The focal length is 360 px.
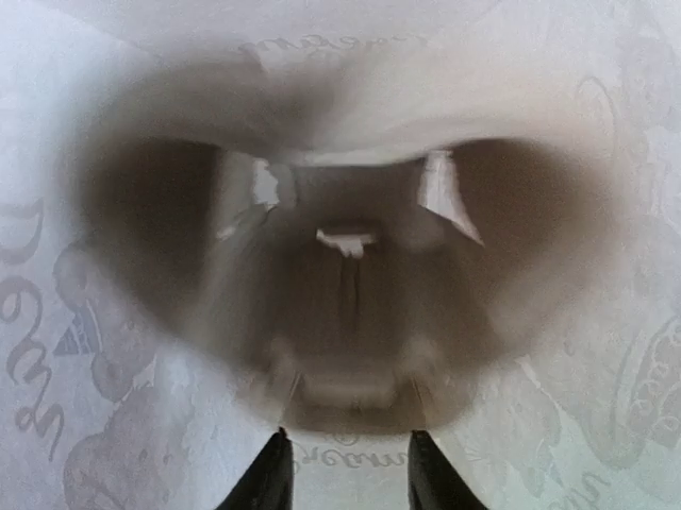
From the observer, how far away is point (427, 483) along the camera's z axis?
0.07 m

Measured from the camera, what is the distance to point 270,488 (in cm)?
6.8
